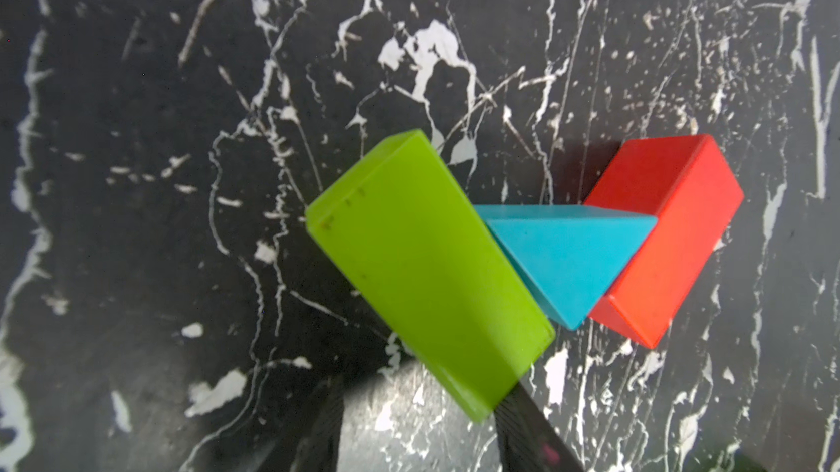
How do I get my jaws over to the red bar at <668, 240>? Need all three directions. Answer in m. Answer: right: 0.070 meters, up: 0.036 meters, forward: 0.018 meters
Is 0.03 meters more than the distance from the fingertips to the teal triangle at <570, 262>? Answer yes or no. Answer: no
Relative to the gripper's current aim, how far over and up or down is the green bar at <426, 272>, in m? Answer: right: 0.001 meters, up: 0.046 meters
